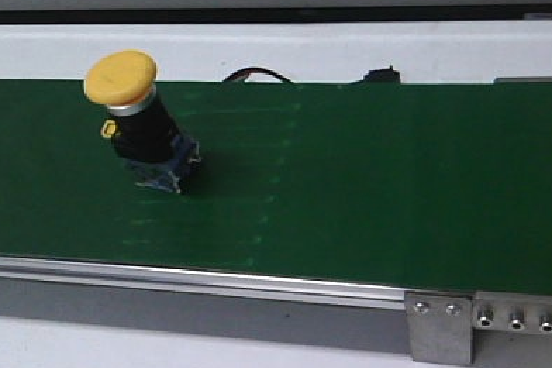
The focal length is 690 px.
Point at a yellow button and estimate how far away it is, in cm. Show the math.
Position in the image: (120, 79)
Edge pixels: (86, 77), (154, 77)
Size in pixels = 154 − 86 = 68 px
Actual size ≈ 3.5 cm
Distance = focal length × actual size ÷ size in pixels = 690 × 3.5 ÷ 68 = 35.5 cm
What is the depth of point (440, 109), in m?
0.40
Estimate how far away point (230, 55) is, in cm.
58.0
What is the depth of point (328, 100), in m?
0.42
